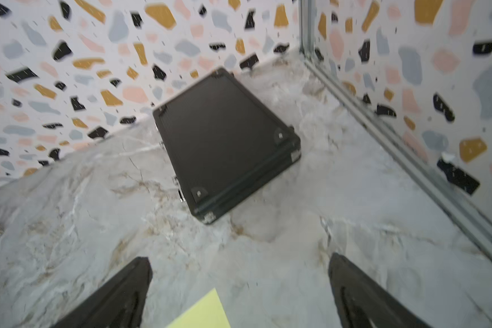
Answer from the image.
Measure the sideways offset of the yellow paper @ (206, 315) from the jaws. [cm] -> Left by 5.0 centimetres
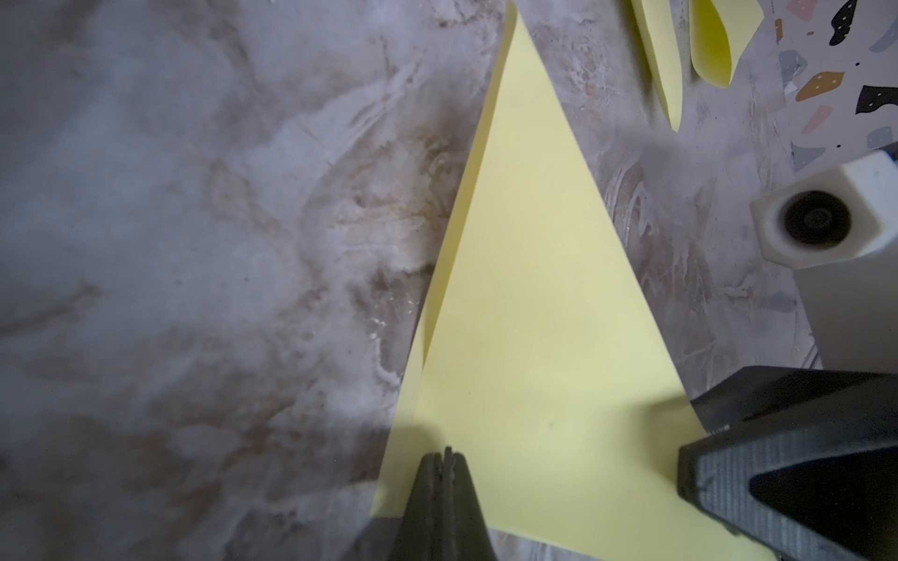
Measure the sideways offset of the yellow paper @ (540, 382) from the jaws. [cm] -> Right by 3.4 centimetres
